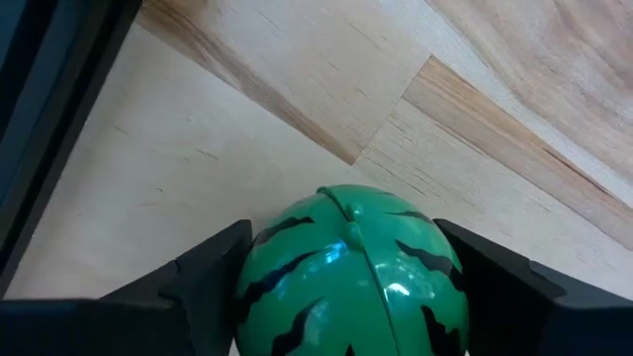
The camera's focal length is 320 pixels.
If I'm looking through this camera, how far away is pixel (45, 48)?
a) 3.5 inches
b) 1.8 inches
a
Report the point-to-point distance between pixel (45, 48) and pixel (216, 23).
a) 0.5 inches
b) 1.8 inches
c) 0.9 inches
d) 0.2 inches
b
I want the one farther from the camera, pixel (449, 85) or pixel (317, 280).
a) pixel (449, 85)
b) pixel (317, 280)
a
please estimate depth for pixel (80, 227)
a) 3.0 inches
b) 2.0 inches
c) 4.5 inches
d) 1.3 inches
c
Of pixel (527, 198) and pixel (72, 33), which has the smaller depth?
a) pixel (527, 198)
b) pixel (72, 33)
b
